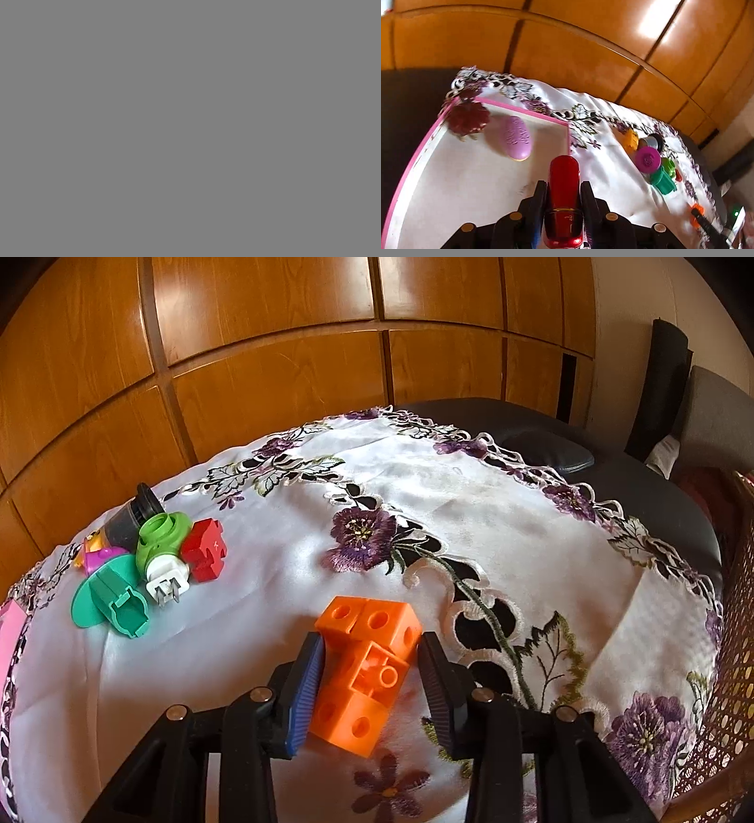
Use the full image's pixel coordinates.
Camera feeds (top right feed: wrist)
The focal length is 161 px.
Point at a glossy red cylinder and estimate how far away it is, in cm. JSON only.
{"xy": [564, 196], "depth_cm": 9.9}
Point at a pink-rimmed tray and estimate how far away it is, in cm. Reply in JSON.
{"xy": [522, 111], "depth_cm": 24.1}
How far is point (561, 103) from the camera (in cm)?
34.7
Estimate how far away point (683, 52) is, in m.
0.39
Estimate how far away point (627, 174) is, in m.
0.28
